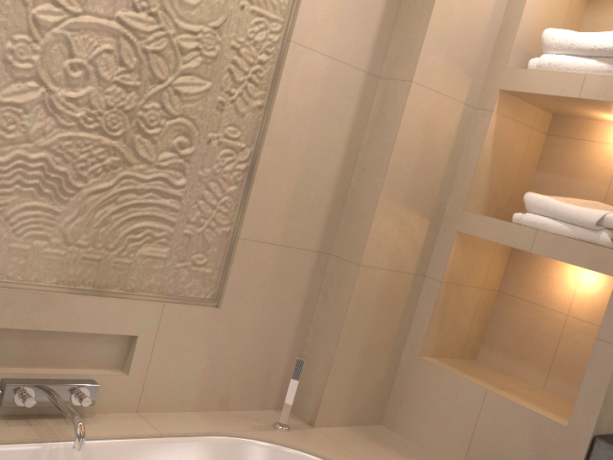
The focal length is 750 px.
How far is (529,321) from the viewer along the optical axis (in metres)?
2.92

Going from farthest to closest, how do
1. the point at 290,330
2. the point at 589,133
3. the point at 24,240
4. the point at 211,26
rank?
the point at 589,133 → the point at 290,330 → the point at 211,26 → the point at 24,240

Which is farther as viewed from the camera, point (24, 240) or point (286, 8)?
point (286, 8)

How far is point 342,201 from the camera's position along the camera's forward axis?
2.67 meters

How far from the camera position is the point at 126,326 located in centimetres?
220

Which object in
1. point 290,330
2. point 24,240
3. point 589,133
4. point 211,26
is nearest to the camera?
point 24,240

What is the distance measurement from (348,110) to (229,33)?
542 millimetres

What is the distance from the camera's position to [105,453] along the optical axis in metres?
2.06

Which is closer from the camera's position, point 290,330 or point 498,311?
point 290,330

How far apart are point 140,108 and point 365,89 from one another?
0.85m

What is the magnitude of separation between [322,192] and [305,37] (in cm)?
53

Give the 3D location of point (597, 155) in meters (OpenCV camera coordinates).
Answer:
(1.07, -0.27, 2.83)

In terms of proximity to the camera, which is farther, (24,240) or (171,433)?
(171,433)

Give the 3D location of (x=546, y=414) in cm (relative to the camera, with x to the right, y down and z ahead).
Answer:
(77, 60, 245)

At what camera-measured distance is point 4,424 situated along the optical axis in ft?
6.42

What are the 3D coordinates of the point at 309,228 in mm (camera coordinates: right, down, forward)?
(9, -5, 2598)

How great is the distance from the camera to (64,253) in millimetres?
2043

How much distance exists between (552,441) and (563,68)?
48.2 inches

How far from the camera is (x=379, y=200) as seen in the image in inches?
101

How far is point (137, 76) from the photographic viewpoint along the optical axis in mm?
2073

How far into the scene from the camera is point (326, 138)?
2.55 metres

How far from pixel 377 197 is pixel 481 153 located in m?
0.46

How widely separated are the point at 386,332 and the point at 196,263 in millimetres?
813
